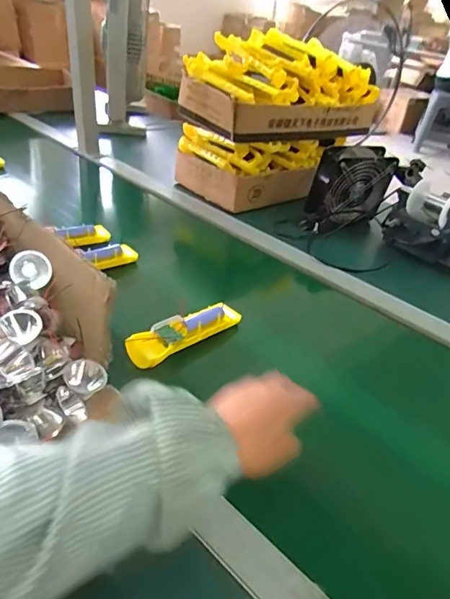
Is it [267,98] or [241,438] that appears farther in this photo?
[267,98]

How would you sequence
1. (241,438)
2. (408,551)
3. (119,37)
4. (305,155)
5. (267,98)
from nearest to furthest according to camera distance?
(241,438)
(408,551)
(267,98)
(305,155)
(119,37)

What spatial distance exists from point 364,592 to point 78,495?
0.395m

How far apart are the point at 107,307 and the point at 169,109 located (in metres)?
1.447

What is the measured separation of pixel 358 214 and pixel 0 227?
0.695 meters

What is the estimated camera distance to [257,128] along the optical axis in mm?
898

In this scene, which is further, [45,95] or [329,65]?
[45,95]

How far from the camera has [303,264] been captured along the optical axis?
833 mm

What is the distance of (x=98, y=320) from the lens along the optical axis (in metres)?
0.492

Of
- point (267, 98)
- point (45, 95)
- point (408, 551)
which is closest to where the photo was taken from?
point (408, 551)

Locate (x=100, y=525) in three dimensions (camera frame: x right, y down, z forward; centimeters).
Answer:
(-7.2, 13.1, 26.4)

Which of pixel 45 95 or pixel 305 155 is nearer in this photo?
pixel 305 155

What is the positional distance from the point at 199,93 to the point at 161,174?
1.744ft

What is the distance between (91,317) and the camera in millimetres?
490

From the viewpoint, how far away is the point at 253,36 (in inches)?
39.83

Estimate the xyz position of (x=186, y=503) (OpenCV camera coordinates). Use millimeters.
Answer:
(-25, 134, 299)

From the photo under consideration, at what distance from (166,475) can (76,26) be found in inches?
43.17

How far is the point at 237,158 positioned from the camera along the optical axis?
96.5 cm

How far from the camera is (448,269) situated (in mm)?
851

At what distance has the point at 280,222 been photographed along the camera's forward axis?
3.239ft

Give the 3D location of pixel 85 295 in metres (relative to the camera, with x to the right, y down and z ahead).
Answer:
(-0.148, -0.004, 0.486)

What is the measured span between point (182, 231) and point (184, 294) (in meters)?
0.156

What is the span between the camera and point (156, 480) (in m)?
0.288
